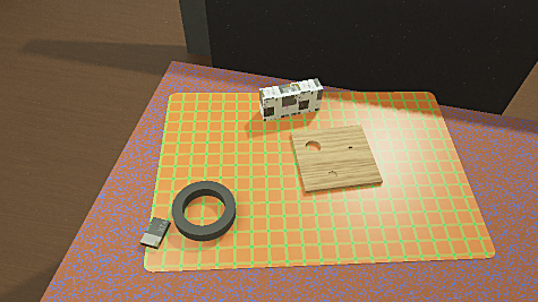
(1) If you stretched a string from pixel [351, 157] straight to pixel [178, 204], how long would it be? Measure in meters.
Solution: 0.35 m
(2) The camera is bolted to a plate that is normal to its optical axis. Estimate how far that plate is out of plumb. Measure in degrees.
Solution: 52 degrees
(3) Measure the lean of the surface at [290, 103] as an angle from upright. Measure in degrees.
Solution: 0 degrees
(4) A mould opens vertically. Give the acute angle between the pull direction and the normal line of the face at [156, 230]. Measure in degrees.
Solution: 1 degree
